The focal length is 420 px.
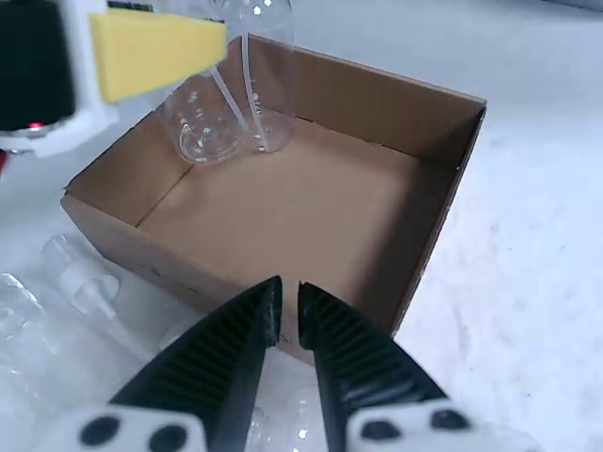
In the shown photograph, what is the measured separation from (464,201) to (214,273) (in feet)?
0.518

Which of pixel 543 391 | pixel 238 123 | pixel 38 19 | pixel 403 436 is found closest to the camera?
pixel 403 436

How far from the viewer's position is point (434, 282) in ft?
0.732

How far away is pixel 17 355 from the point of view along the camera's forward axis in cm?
20.4

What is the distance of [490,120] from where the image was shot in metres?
0.293

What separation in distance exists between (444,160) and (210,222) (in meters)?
0.144

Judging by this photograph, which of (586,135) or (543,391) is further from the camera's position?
(586,135)

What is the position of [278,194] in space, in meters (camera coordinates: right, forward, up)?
(-0.019, 0.256, 0.019)

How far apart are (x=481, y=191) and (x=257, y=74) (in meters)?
0.152

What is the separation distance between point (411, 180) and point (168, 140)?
0.478 ft

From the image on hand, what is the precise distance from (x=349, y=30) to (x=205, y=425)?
34.5cm

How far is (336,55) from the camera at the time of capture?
13.25 inches

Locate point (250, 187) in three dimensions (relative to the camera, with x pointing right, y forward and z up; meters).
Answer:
(-0.037, 0.259, 0.024)

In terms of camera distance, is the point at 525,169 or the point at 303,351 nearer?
the point at 303,351

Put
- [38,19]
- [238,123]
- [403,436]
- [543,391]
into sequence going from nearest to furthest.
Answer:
1. [403,436]
2. [38,19]
3. [543,391]
4. [238,123]

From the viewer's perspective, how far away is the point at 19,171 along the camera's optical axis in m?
0.272

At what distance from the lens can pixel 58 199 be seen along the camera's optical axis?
10.17 inches

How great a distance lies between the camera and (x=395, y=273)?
0.224m

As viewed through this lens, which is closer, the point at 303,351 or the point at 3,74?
the point at 3,74

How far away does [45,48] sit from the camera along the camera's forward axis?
0.366ft

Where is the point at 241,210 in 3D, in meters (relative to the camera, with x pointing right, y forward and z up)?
(-0.041, 0.250, 0.009)

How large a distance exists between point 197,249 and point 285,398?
0.093 meters

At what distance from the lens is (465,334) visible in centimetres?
20.7
